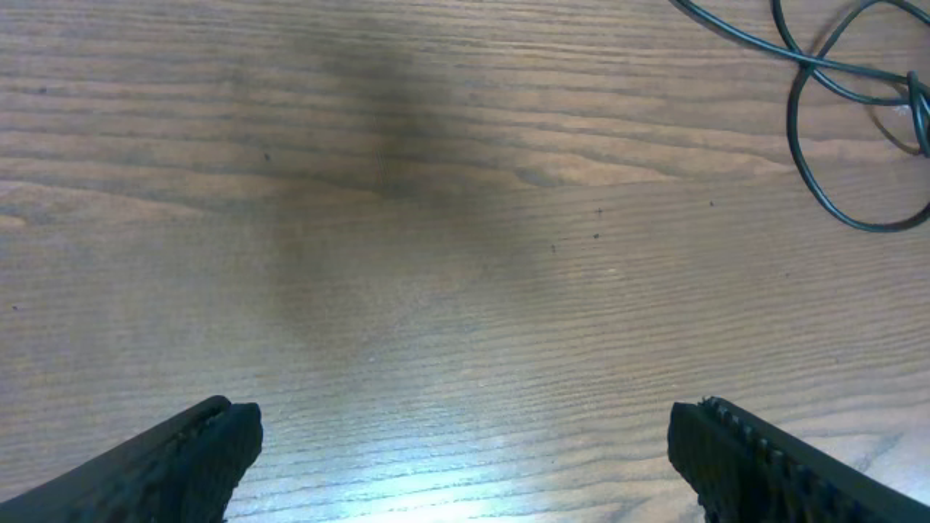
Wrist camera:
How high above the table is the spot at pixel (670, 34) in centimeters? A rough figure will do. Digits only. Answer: 0
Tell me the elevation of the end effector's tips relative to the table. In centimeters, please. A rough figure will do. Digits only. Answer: 15
